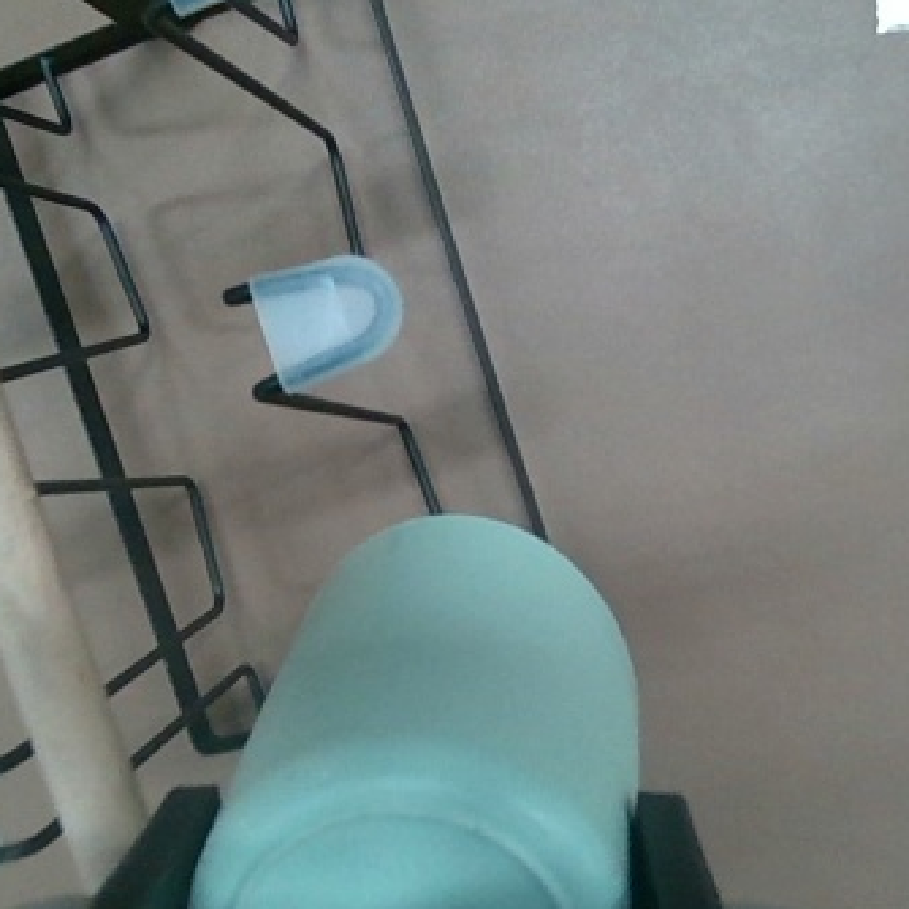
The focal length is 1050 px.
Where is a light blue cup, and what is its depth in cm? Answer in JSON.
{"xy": [408, 904], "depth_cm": 12.4}
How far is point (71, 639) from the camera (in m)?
0.174
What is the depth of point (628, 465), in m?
0.330
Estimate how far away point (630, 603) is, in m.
0.336
